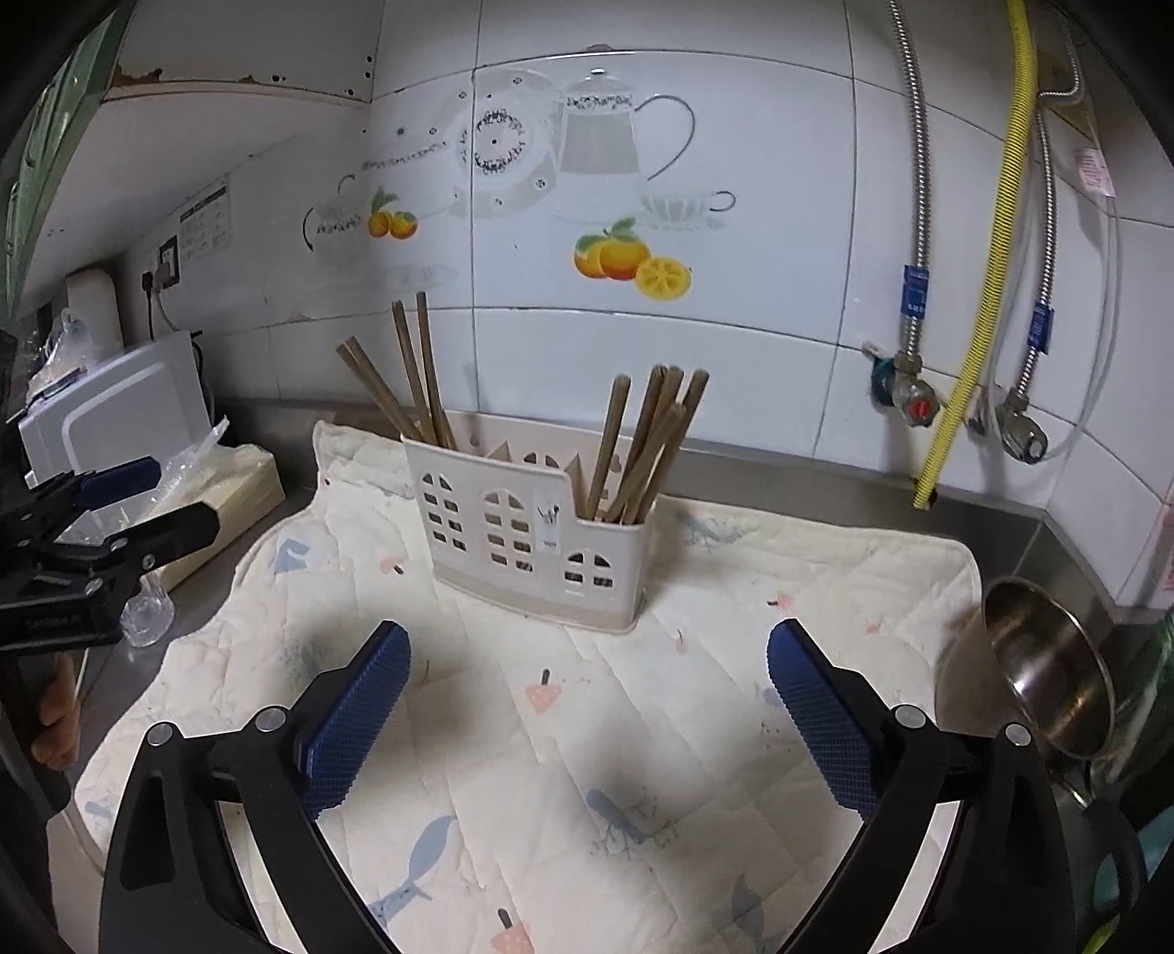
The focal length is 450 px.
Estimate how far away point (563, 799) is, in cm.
23.1
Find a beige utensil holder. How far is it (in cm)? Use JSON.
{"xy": [507, 538], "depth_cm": 33.0}
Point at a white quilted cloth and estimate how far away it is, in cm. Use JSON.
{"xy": [633, 800], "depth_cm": 23.0}
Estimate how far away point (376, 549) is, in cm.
42.1
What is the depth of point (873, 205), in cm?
25.1
